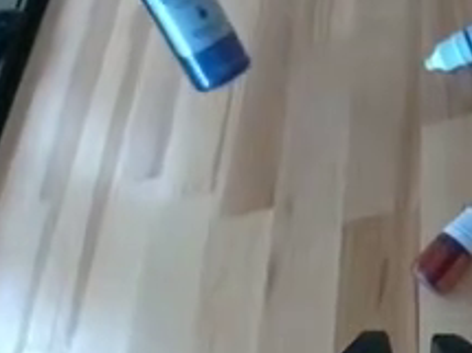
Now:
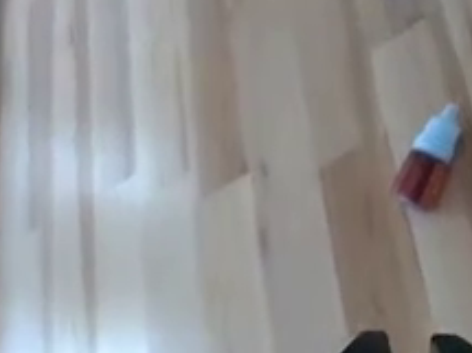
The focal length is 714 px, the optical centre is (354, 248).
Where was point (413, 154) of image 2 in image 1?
[442, 237]
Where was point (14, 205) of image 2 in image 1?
[30, 170]
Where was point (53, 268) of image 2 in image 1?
[53, 244]
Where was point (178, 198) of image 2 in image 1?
[198, 212]
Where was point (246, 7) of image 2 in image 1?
[312, 51]
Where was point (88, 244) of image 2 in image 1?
[95, 230]
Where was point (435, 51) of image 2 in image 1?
out of view
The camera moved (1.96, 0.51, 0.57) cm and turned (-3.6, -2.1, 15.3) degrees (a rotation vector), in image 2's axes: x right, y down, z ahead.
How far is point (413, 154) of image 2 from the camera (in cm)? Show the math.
Match in image 1: (442, 237)
Lens distortion: small
With the camera's turn undone = (442, 237) rotated by (3.6, 2.1, -15.3) degrees = (457, 166)
Parallax in x = 457 - 413 = 44 px
Pixels from centre = 457 - 354 = 103 px
Depth = (focal length * move right - pixels from centre * move ahead) / parallax = (714 * 1.96 - 103 * 0.57) / 44 = (1399.44 - 58.71) / 44 = 1340.73 / 44 = 30.5 cm
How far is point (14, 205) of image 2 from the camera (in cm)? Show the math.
Match in image 1: (30, 170)
Lens distortion: small
With the camera's turn undone = (30, 170) rotated by (3.6, 2.1, -15.3) degrees = (44, 211)
Parallax in x = 44 - 14 = 30 px
Pixels from centre = 44 - 354 = -310 px
Depth = (focal length * move right - pixels from centre * move ahead) / parallax = (714 * 1.96 - (-310) * 0.57) / 30 = (1399.44 - (-176.7)) / 30 = 1576.14 / 30 = 52.5 cm
